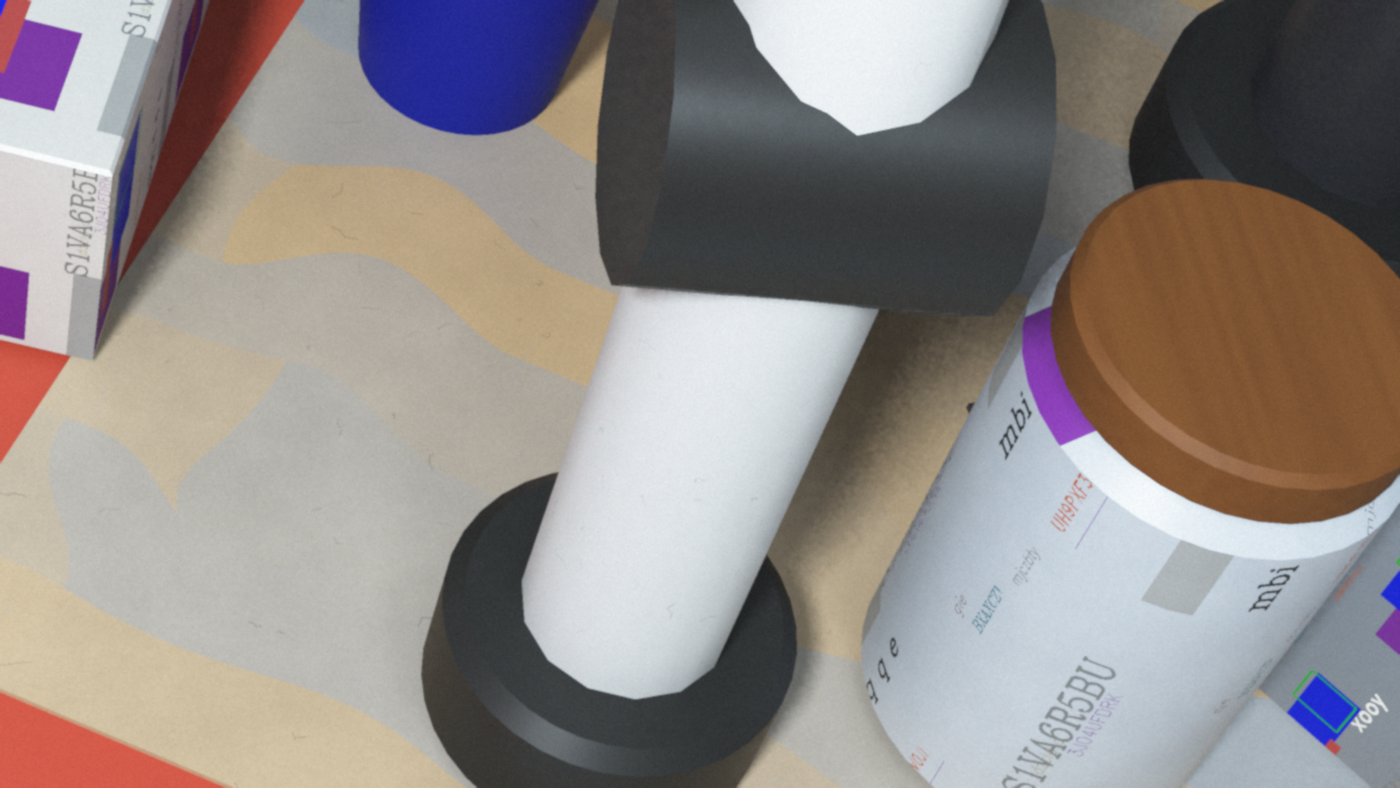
**Question:** Roughly how far is pixel (967, 402) from the jar @ (1144, 496) in the actual scene in cm? Roughly is fine.
**Answer:** 16 centimeters.

**Question:** Roughly how far is pixel (886, 322) from pixel (1040, 291) in the actual scene in cm? Roughly is fine.
**Answer:** 14 centimeters.

**Question:** Roughly how far is pixel (278, 492) from pixel (475, 128) in the actual scene in cm? Roughly is fine.
**Answer:** 12 centimeters.

